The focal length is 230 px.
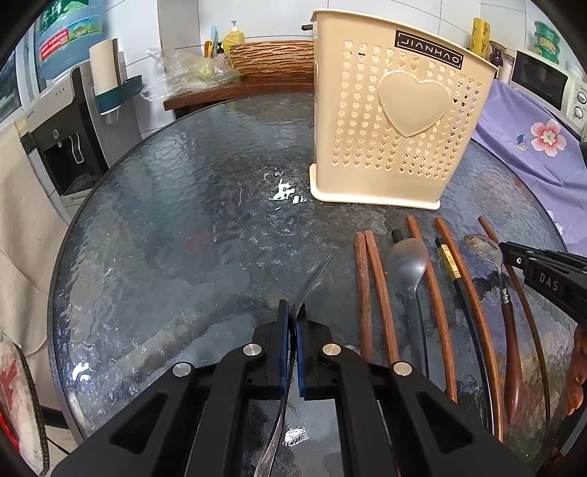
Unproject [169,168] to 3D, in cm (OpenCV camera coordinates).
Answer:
(-15.6, -9.0, 24.8)

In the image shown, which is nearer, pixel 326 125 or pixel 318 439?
pixel 318 439

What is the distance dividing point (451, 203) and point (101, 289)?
35.4 centimetres

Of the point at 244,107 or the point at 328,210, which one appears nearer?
the point at 328,210

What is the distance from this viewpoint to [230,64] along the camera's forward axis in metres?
0.623

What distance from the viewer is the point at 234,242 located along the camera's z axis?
170mm

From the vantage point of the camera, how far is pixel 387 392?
0.060m

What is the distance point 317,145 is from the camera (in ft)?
0.546

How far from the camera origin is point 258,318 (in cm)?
13.0

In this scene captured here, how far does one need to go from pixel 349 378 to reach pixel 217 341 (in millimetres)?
87

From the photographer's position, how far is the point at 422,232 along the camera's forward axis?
17.8cm

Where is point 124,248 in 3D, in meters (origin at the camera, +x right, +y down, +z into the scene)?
(-0.152, 0.007, 0.165)

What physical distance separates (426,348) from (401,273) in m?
0.052

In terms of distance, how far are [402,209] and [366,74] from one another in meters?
0.127

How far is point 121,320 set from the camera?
12.1 cm

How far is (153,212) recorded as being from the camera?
0.194 m

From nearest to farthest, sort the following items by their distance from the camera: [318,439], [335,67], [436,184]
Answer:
[318,439]
[335,67]
[436,184]

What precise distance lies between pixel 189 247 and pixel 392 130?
178 mm

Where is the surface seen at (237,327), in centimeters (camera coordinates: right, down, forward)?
(-3.4, 5.3, 12.6)

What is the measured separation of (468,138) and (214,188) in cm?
24.1

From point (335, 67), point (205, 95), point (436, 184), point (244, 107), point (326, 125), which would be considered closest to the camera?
point (335, 67)

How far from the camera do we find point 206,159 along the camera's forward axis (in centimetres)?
25.7
